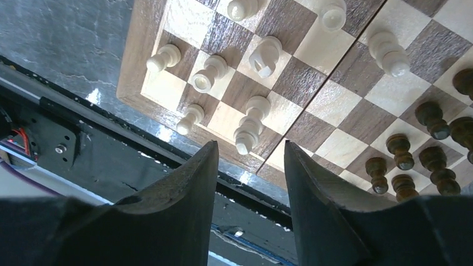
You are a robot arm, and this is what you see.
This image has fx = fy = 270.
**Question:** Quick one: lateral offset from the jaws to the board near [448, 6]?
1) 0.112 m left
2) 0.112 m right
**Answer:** 2)

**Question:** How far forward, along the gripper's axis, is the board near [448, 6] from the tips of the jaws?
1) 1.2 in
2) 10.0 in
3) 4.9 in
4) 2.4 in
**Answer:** 4)

